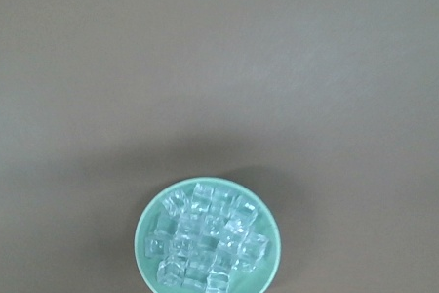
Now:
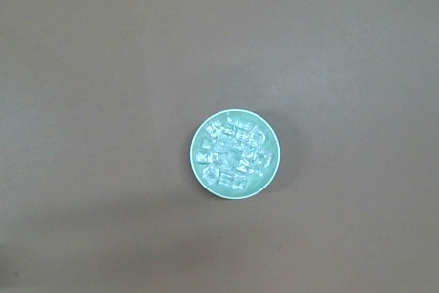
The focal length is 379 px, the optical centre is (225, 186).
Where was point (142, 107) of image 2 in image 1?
[66, 164]
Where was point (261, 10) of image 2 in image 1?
[249, 7]
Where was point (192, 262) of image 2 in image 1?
out of view
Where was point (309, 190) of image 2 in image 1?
[325, 286]
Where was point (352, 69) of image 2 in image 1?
[395, 103]
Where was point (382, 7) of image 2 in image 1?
out of view
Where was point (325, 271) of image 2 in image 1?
out of view
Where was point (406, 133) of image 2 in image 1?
out of view
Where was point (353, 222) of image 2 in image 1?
out of view
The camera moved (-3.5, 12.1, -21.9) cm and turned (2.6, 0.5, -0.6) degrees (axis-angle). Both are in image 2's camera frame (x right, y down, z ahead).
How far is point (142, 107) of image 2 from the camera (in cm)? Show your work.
Match in image 1: (66, 164)
Lens distortion: small
Without the rotation = (66, 164) rotated by (-2.6, -0.5, 0.6) degrees = (63, 179)
Disparity in x = 63 - 142 = -79 px
Pixels from centre = 63 - 225 = -162 px
Depth = (focal length * move right - pixels from centre * move ahead) / disparity = (379 * (-3.5) - (-162) * (-21.9)) / (-79) = (-1326.5 - 3547.8) / (-79) = -4874.3 / (-79) = 61.7 cm
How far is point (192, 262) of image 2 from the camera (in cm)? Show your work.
Match in image 1: out of view, so can't triangulate
Depth by eye ~ 64.9 cm
